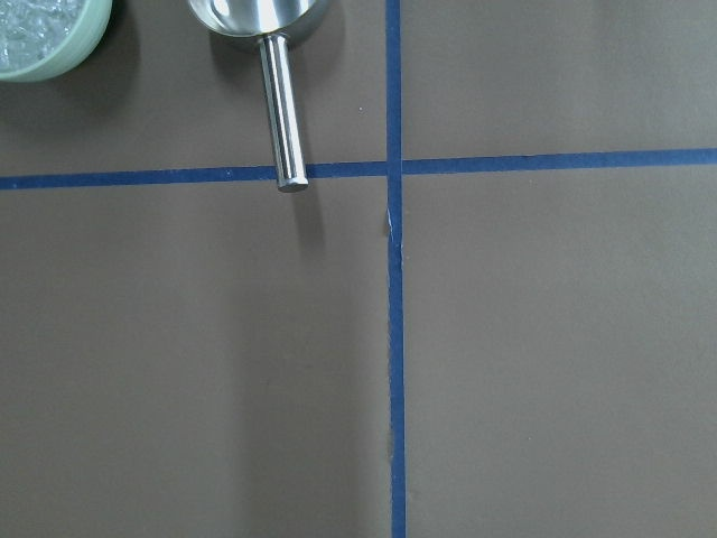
Input: Is the spot at column 5, row 128 further away from the camera than the spot at column 699, row 137?
Output: Yes.
Input: Find the real distance, not the image one, between the spot at column 223, row 517 and the spot at column 542, row 239. (Unit: cm)
Output: 30.3 centimeters.
Input: What's the as-the-crow-flies distance from the spot at column 699, row 137 to the spot at column 508, row 269 (cm)?
Output: 14.7 centimeters.
Input: What is the distance between the spot at column 5, row 128 and the spot at column 515, row 46, measured point to point (cm)?
Output: 37.9 centimeters.
